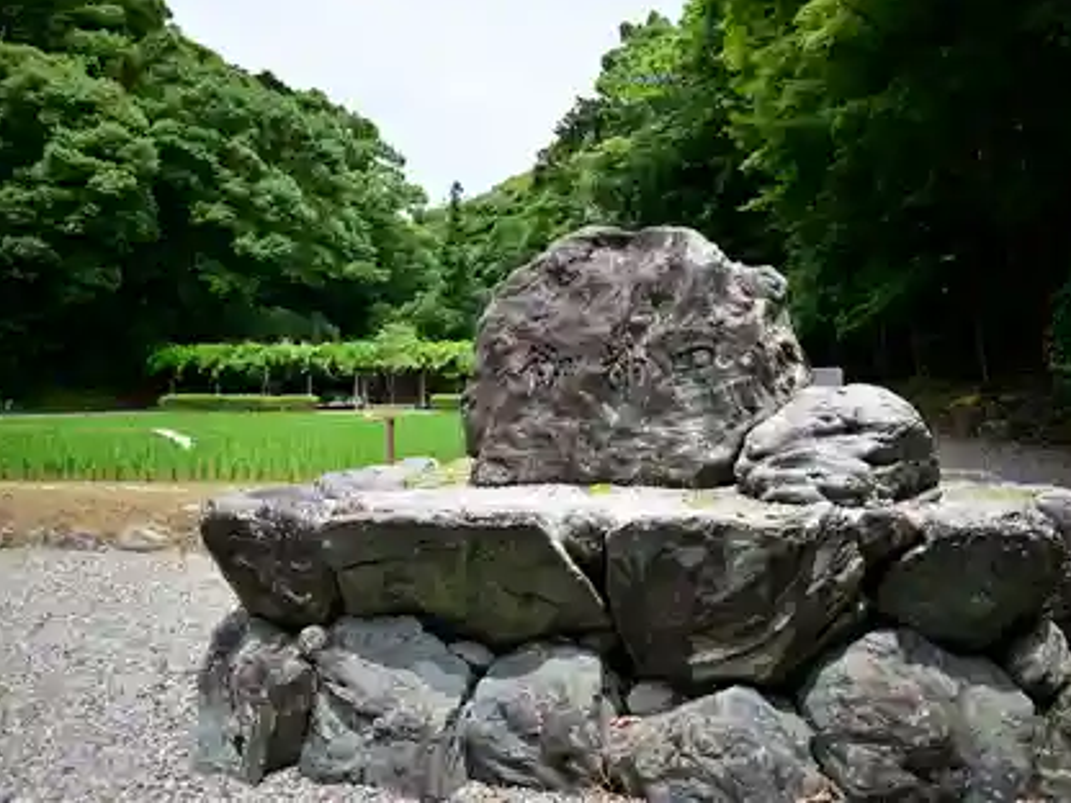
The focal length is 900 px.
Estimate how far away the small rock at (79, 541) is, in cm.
552.7
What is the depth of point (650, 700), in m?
2.50
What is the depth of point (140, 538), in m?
5.47
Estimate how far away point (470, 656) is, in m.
2.59
